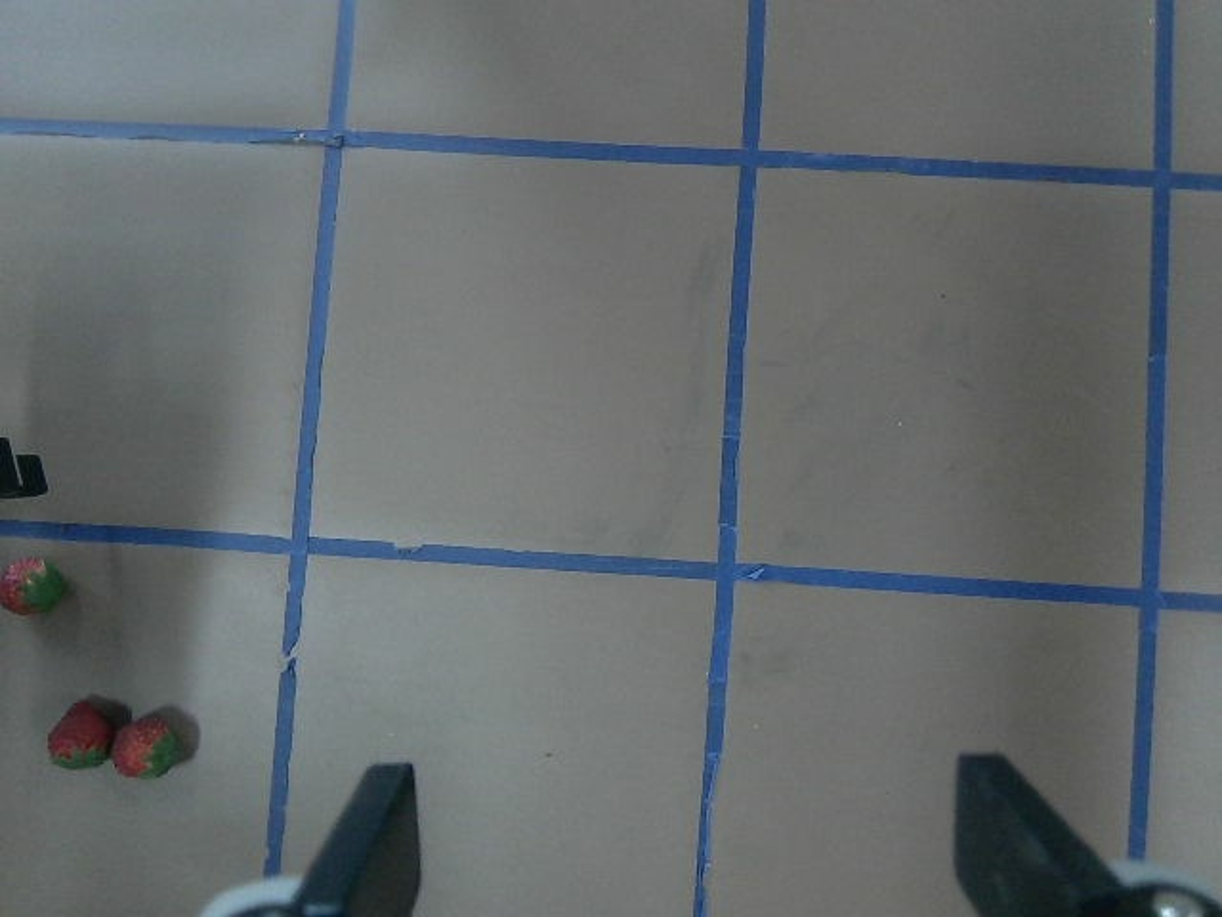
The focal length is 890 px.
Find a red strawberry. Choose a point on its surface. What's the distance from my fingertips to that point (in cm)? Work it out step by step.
Where the fingertips would meet: pixel (681, 780), depth ≈ 16.0 cm
Red strawberry: pixel (79, 744), depth ≈ 48.1 cm
Forward = object depth − fingertip depth = 48.1 − 16.0 = 32.1 cm
Right of the fingertips ≈ -30.3 cm
Down from the fingertips ≈ 9.6 cm
Total distance = √(forward² + right² + down²) = √(32.1² + (-30.3)² + 9.6²) = 45.2 cm
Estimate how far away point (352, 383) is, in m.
0.511
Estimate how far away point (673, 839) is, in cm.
49.6
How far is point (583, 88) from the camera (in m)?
0.515
